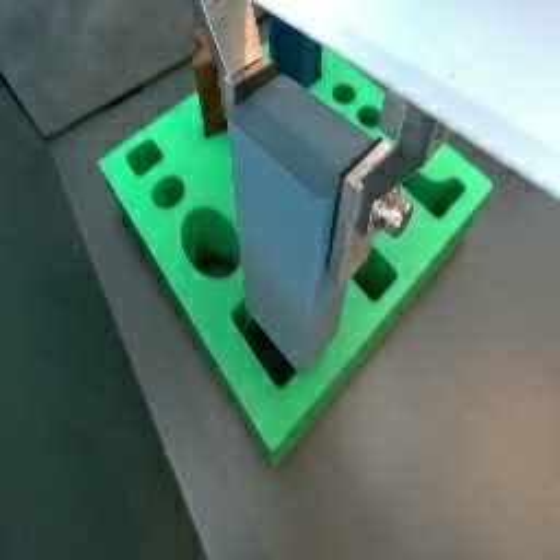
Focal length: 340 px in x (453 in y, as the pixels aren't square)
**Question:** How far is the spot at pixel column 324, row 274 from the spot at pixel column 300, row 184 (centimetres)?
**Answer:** 3.7 centimeters

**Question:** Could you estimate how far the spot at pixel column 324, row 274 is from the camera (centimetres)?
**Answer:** 14.4 centimeters

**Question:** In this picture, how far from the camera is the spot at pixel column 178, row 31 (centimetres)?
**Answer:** 40.5 centimeters

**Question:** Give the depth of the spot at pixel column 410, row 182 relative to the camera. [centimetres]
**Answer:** 28.5 centimeters

